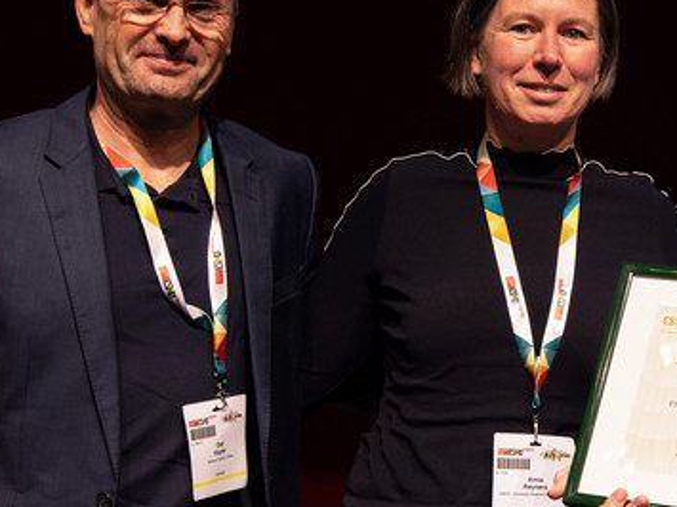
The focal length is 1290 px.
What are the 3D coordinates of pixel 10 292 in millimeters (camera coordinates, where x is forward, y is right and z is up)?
(1883, -464, -55)

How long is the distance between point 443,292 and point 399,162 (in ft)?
0.93

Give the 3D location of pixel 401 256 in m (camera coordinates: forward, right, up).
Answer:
(2.14, 0.11, 0.00)

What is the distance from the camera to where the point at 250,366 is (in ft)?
6.73

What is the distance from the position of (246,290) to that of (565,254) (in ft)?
1.73

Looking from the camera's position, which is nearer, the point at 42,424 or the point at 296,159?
the point at 42,424

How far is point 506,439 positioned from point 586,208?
1.43 feet

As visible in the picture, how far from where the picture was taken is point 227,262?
2.05 metres

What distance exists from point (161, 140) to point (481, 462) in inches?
28.3

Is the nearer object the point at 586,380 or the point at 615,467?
the point at 615,467

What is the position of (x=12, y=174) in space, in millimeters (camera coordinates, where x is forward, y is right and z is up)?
(1922, -471, 115)

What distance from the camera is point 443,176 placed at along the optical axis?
7.25ft

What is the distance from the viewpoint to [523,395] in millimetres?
2037

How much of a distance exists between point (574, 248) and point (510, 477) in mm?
401

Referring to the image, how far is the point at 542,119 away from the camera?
2119 millimetres

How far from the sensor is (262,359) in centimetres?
203

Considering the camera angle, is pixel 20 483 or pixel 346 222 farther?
pixel 346 222

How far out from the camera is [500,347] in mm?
2052

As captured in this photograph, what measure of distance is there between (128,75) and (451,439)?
2.47 feet

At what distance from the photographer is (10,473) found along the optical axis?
1888mm

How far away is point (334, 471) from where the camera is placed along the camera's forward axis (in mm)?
5589
